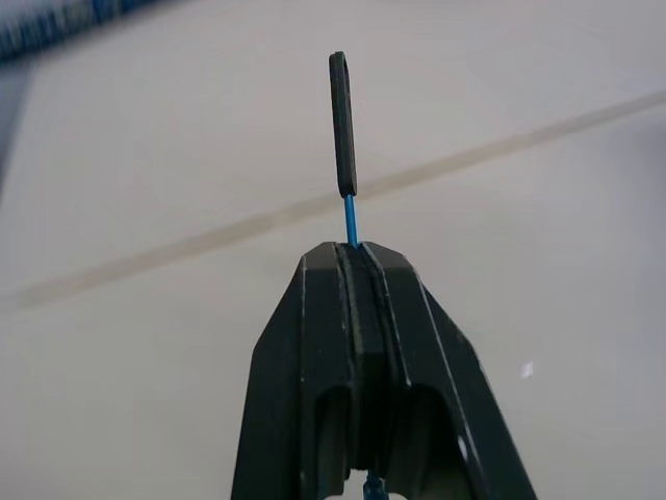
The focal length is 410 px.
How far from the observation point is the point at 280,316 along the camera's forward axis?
0.219ft

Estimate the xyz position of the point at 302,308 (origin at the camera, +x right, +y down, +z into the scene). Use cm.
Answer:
(-0.5, 1.0, 6.5)

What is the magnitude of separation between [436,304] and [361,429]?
2.3cm

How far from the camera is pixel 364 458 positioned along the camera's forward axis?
6.4cm

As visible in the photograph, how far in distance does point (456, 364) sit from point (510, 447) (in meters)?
0.013

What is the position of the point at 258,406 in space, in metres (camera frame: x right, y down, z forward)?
(-0.011, 0.022, 0.057)

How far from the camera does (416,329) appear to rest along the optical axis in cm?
6.3

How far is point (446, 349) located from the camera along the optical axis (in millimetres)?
62

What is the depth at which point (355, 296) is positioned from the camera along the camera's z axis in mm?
68

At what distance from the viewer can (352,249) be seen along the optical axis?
0.082m

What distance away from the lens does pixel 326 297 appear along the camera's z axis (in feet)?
0.218

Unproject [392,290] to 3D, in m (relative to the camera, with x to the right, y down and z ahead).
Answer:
(0.010, 0.007, 0.068)

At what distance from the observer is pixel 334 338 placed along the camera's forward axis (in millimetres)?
61

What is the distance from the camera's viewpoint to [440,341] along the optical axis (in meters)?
0.063

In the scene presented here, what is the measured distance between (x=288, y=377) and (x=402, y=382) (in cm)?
1.6
